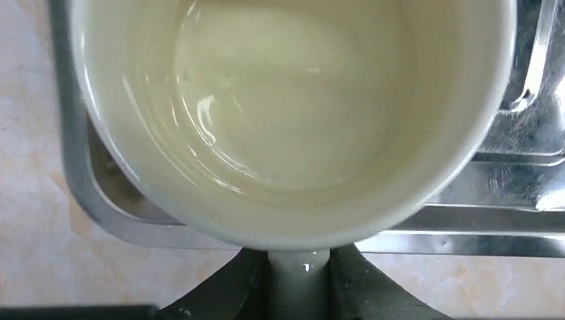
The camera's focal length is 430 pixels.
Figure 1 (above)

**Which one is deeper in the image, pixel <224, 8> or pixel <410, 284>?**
pixel <410, 284>

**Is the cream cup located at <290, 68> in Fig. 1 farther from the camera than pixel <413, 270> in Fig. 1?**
nope

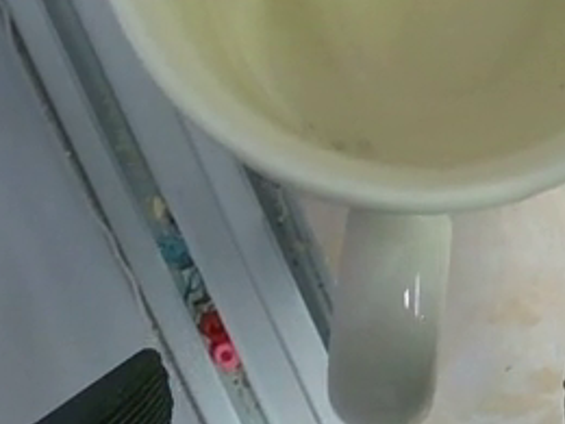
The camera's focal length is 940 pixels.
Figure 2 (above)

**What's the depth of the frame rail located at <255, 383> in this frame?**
275 mm

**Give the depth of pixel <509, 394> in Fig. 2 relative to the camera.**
222 mm

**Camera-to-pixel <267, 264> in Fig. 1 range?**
110 mm

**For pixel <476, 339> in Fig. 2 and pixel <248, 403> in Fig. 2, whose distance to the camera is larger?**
pixel <248, 403> in Fig. 2

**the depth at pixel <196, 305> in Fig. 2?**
279 mm

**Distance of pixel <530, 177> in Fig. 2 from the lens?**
118 mm

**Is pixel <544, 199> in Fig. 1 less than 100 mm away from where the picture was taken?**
nope

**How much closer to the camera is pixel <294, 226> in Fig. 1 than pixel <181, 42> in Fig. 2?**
33 mm

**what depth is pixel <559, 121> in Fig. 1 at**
183 mm

